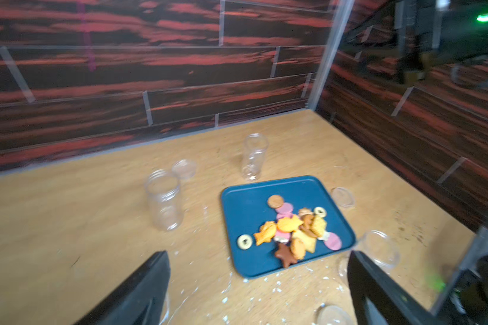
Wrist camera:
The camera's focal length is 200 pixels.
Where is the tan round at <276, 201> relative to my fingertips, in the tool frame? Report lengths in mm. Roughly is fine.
right by 58 millimetres, down by 269 millimetres, forward by 352 millimetres
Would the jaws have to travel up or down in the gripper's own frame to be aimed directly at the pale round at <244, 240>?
down
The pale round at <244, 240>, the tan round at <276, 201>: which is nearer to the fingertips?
the pale round
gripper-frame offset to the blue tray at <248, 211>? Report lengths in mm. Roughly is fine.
left by 15 millimetres, down by 273 millimetres, forward by 322 millimetres
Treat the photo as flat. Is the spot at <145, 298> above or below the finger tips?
below
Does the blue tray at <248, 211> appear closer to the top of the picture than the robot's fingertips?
yes
